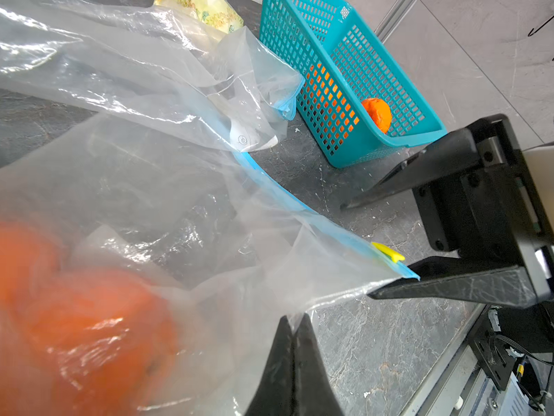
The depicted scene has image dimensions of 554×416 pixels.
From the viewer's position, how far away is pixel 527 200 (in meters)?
0.113

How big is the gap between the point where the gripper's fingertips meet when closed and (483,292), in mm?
105

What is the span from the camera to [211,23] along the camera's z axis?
0.341m

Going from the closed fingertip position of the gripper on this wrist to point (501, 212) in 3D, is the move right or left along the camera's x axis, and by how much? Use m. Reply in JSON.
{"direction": "right", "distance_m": 0.111}

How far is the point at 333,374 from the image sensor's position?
0.733 ft

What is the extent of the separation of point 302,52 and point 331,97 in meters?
0.084

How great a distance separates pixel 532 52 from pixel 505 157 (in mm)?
704

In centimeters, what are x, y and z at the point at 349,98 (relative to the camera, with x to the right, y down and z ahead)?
(9.3, -13.1, 28.6)

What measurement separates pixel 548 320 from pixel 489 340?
0.258ft

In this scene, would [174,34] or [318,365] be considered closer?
[318,365]

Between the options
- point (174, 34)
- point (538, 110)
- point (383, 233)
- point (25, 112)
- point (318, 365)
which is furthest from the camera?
point (538, 110)

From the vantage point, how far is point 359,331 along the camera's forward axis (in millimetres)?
256

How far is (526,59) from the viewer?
0.511 metres

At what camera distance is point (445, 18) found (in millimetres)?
629

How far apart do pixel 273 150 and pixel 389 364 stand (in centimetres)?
27.8

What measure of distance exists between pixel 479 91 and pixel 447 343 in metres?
0.646

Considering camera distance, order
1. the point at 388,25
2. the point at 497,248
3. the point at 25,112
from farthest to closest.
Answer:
the point at 388,25
the point at 25,112
the point at 497,248

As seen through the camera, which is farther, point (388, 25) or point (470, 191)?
point (388, 25)

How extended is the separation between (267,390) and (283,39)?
1.393 ft

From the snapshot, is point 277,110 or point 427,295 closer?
point 427,295

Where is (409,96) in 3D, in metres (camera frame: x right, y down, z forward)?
(0.266, -0.209, 0.440)

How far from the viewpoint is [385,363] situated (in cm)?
25.4

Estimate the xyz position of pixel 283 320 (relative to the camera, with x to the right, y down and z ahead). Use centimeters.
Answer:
(0.3, 4.0, 9.0)

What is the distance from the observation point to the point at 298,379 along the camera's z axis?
0.067 metres

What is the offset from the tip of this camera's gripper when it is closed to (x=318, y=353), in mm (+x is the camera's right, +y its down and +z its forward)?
(6, -3, -21)

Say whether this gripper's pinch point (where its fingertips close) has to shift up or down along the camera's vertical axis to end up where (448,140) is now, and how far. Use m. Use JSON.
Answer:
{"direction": "up", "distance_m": 0.082}

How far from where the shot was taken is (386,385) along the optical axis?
0.798 ft
